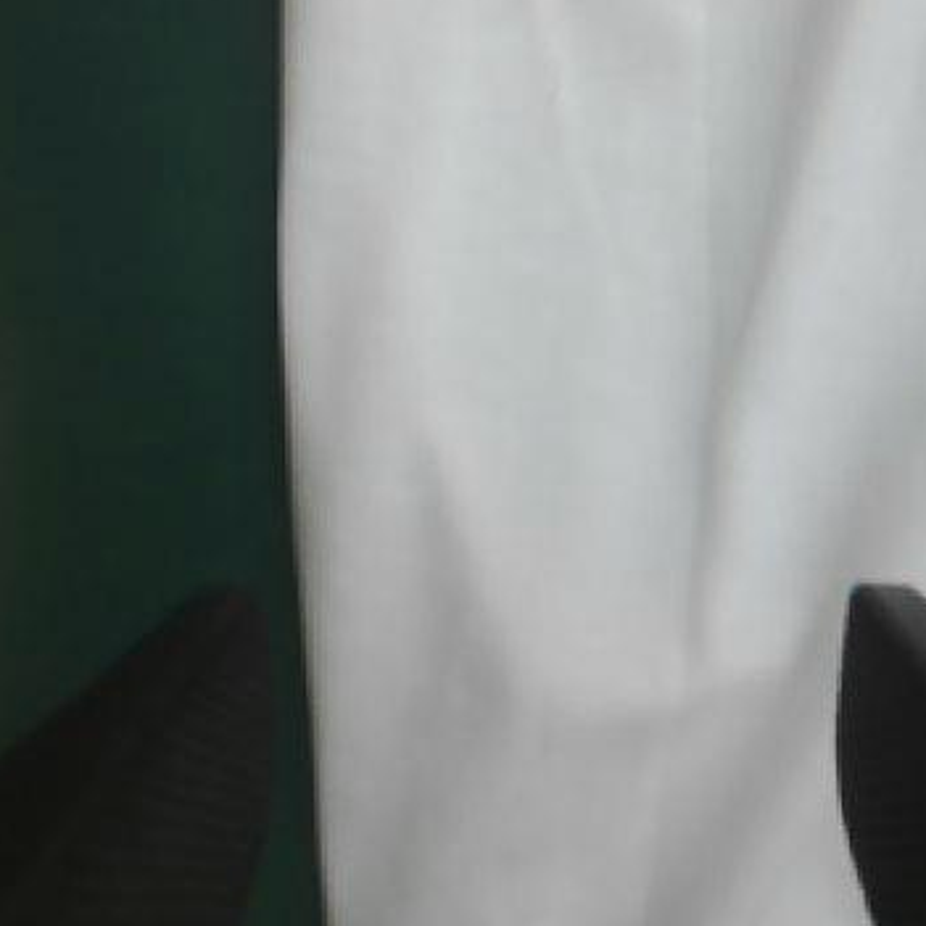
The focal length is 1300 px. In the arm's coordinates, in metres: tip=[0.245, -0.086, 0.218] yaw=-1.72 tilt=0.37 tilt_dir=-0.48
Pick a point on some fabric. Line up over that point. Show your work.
Fabric: pixel (832, 178)
Going straight down, the gripper lands at: (477, 499)
Offset right in the picture ≈ 0.075 m
Offset up in the picture ≈ 0.061 m
Picture right, in the arm's axes = (cos(yaw), sin(yaw)) = (cos(-1.72), sin(-1.72)) = (-0.149, -0.989)
Picture up, in the arm's axes = (-sin(yaw), cos(yaw)) = (0.989, -0.149)
Move = offset right × picture right + offset up × picture up = 0.075 × (-0.149, -0.989) + 0.061 × (0.989, -0.149) = (0.049, -0.083) m
New position = tip + move = (0.245, -0.086) + (0.049, -0.083) = (0.294, -0.169) m
Distance to move = √(0.049² + (-0.083)²) = 0.096 m
Already lined up (within 0.02 m)? 0.096 ≥ 0.02, so no
